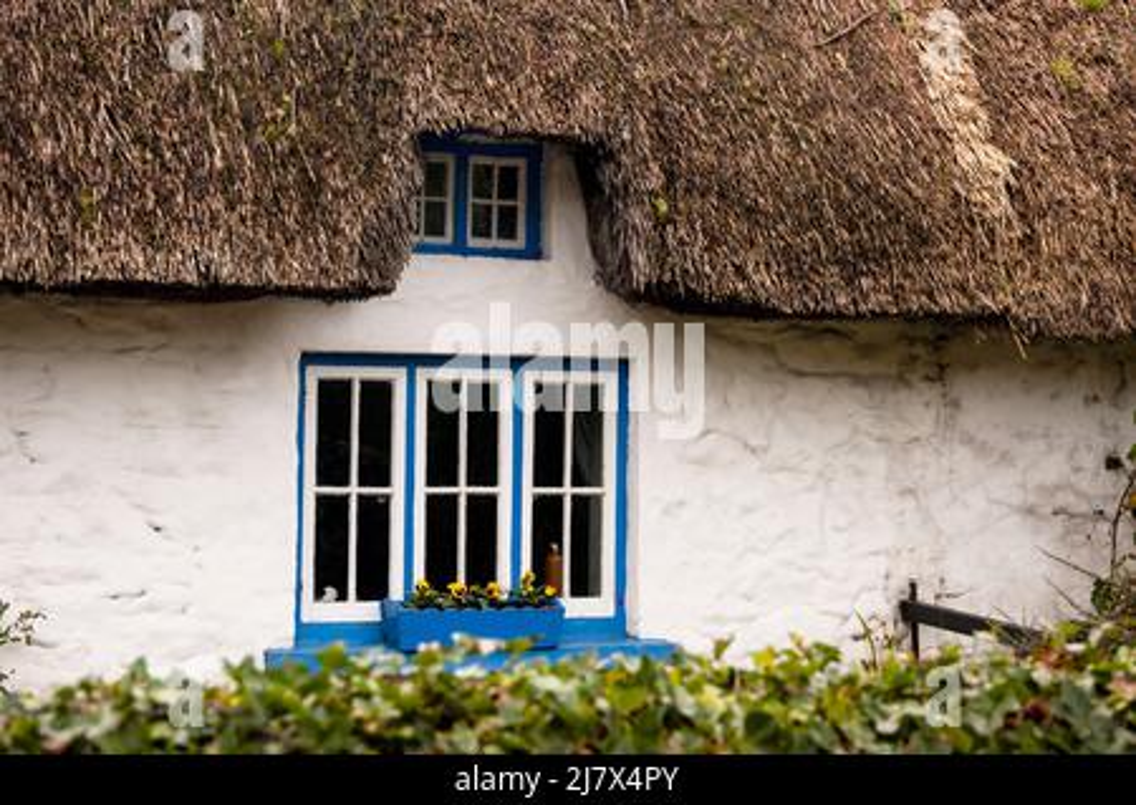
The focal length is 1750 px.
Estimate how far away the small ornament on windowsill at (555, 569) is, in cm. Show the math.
Edges: (556, 542), (556, 595)
Physical span ~ 23.7 cm
Apparent span = 595 - 542 = 53 px
Distance = focal length * physical span / apparent span = 1750 * 23.7 / 53 = 782.5 cm
